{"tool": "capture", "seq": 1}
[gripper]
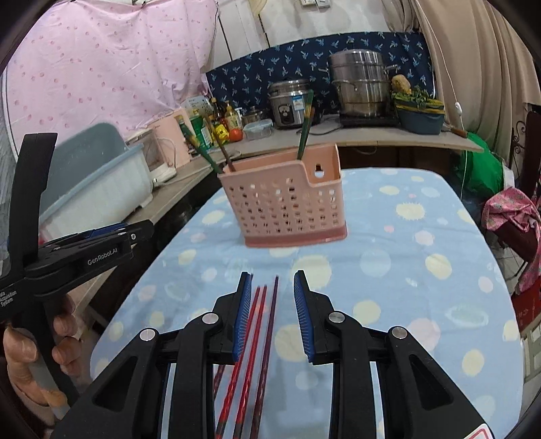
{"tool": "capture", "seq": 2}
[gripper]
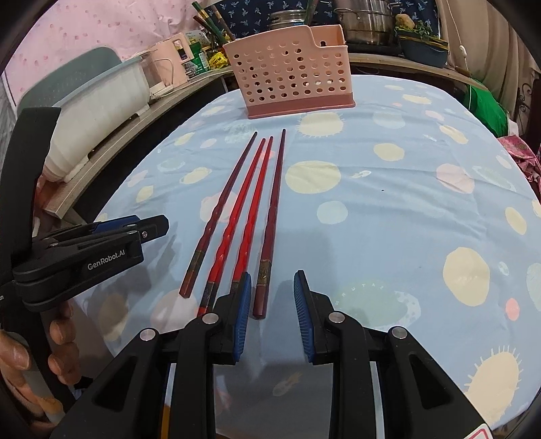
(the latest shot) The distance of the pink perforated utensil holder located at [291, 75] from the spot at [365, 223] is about 0.254 m.
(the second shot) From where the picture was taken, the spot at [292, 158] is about 0.218 m away.
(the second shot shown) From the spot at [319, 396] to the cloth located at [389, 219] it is 0.130 m.
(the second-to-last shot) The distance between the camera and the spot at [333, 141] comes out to 0.695 m.
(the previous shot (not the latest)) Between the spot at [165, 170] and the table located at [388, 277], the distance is 0.801 m.
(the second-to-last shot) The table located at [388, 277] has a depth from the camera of 0.250 m.
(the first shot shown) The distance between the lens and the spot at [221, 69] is 1.083 m.
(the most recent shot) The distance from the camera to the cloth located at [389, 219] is 0.142 m.
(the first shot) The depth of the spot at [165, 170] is 0.724 m.
